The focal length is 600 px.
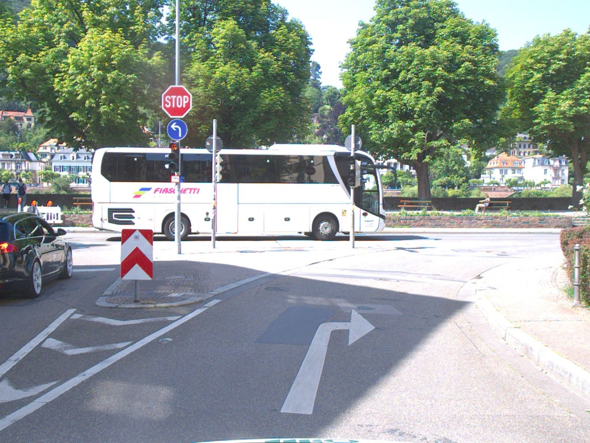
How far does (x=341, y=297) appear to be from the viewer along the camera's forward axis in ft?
35.0

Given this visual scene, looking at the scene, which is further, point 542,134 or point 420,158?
point 542,134

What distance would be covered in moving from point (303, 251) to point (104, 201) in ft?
29.0

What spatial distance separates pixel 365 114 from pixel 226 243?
2188 cm

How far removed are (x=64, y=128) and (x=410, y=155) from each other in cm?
2273

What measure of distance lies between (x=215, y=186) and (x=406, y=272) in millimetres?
7936

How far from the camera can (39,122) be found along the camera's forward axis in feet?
117

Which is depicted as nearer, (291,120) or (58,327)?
(58,327)

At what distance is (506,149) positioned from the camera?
40.7 meters

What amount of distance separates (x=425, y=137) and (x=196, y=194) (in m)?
19.8

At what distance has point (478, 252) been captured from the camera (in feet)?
67.2

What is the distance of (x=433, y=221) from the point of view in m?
35.3

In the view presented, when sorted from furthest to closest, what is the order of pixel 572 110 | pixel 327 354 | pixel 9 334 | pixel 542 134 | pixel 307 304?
pixel 542 134, pixel 572 110, pixel 307 304, pixel 9 334, pixel 327 354

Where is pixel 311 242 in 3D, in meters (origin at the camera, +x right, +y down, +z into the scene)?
(0.65, 0.80, 23.37)

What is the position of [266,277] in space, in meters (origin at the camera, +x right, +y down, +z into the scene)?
(-0.65, 1.19, 13.17)

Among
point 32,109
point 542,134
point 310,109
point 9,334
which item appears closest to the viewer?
point 9,334

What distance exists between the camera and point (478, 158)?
4030cm

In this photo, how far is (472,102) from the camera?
43499 millimetres

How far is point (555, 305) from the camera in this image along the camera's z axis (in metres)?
9.22

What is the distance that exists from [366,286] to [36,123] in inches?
1188

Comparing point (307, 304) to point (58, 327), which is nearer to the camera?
point (58, 327)

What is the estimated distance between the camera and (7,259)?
371 inches

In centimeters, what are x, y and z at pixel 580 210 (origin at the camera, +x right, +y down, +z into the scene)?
(749, -26, 1579)
